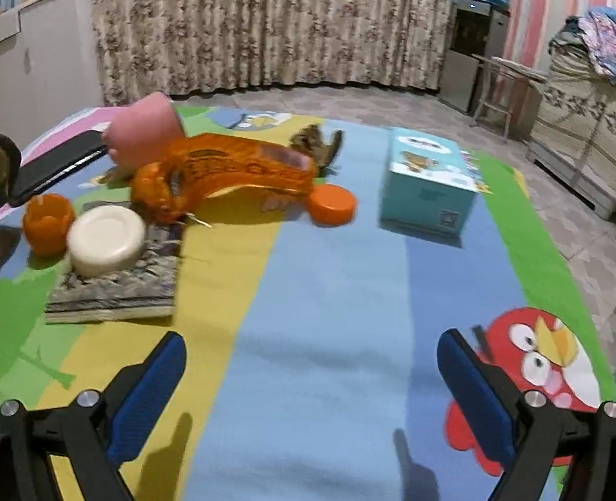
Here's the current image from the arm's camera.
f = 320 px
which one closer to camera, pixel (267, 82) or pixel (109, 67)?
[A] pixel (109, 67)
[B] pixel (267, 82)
A
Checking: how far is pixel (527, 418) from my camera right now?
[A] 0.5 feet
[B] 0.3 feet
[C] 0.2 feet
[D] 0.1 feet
C
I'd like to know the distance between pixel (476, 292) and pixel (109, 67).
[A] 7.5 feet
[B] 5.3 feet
A
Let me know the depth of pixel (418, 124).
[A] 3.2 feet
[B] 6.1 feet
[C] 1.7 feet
B
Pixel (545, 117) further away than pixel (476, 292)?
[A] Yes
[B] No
A
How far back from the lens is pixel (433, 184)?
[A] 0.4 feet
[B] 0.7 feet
B
